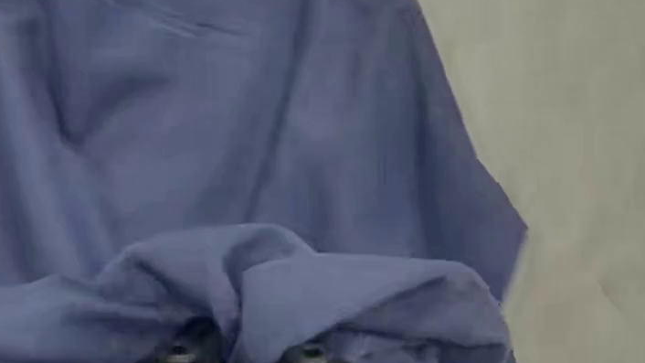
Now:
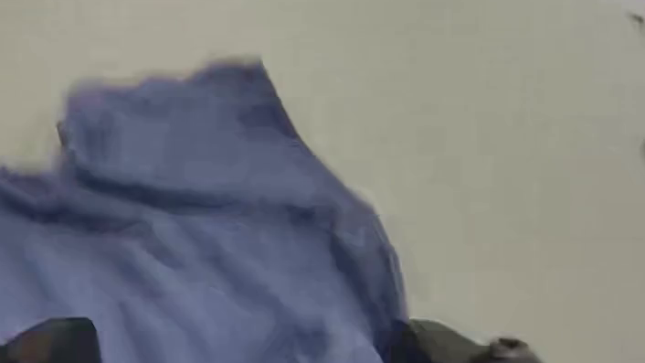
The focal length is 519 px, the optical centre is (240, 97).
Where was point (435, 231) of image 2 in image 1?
[559, 196]
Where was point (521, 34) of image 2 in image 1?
out of view
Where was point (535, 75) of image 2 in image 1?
out of view
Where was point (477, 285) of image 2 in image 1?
[619, 300]
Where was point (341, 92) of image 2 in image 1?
out of view
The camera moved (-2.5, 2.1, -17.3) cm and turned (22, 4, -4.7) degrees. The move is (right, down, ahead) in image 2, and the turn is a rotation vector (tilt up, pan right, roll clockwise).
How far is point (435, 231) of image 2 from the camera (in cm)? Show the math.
Match in image 1: (559, 196)
Lens distortion: too large to triangulate
Depth by eye ≈ 32.6 cm
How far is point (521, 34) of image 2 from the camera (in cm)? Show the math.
Match in image 1: out of view, so can't triangulate
Depth by eye ≈ 58.5 cm
